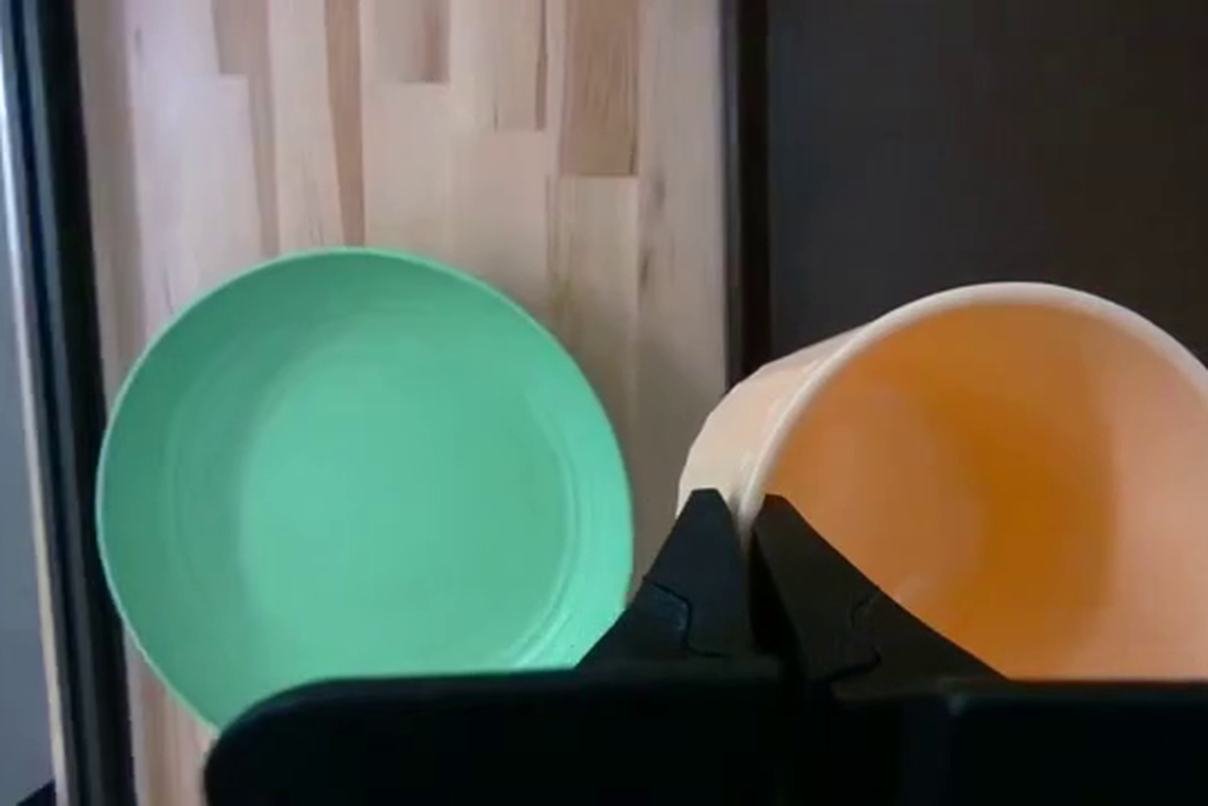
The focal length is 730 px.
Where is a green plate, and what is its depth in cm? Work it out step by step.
Location: (365, 511)
Opposite edges: (98, 519), (609, 428)
Span in the image = √((609 − 98)² + (519 − 428)²) = 519 px
Physical span ≈ 24.1 cm
Distance from the camera = focal length × physical span / span in the image = 730 × 24.1 / 519 = 33.9 cm
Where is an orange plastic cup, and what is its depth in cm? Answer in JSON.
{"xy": [1003, 439], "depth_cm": 15.5}
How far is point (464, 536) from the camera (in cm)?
36.0
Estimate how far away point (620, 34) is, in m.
0.334
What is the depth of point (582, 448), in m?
0.335
